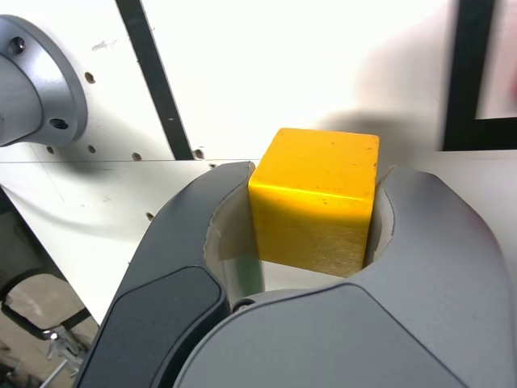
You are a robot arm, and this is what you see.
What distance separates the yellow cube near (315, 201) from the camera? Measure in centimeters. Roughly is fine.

Roughly 10cm.

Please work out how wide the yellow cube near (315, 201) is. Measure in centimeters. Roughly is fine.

Roughly 4cm.

